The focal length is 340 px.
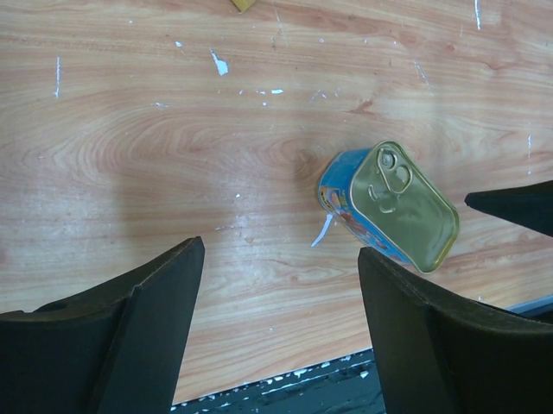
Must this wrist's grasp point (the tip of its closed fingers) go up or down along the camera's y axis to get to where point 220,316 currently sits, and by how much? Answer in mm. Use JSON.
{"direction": "down", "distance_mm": 55}

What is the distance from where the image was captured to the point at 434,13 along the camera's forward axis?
28.8 cm

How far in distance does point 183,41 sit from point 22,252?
155 millimetres

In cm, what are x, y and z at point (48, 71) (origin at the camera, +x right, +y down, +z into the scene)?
(-12.8, -7.7, 18.4)

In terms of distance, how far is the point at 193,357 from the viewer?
22.9 centimetres

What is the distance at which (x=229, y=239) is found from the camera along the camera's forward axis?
232 millimetres

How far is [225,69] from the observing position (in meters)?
0.222

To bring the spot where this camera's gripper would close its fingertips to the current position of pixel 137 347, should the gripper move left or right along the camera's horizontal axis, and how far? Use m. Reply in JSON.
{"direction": "left", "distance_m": 0.036}

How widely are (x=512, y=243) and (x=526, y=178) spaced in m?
0.071

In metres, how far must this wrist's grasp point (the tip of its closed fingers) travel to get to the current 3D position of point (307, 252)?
0.111

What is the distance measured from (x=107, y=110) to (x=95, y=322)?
167 mm

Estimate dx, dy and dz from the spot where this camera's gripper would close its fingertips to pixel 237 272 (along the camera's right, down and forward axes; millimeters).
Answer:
(-30, 26, 87)

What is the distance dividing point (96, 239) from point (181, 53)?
12.6 cm

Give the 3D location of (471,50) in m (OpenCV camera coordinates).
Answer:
(0.176, -0.148, 0.309)

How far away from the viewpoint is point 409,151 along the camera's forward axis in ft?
0.950

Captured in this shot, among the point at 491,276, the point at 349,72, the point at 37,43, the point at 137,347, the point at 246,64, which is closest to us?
the point at 137,347

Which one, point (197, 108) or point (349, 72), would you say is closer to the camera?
point (197, 108)

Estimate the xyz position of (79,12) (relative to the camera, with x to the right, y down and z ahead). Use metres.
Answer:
(-0.114, -0.111, 0.187)

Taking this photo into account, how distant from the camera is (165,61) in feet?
0.678

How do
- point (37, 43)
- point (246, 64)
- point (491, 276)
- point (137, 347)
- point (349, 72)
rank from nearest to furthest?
point (137, 347) → point (37, 43) → point (246, 64) → point (349, 72) → point (491, 276)

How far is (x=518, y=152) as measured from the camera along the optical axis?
13.69 inches

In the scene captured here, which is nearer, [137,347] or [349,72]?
[137,347]

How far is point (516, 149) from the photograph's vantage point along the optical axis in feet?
1.135

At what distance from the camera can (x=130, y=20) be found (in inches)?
7.77

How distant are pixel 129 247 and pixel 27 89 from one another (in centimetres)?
10.2

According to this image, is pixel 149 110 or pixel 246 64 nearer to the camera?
pixel 149 110

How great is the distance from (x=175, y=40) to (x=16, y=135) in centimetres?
10.5
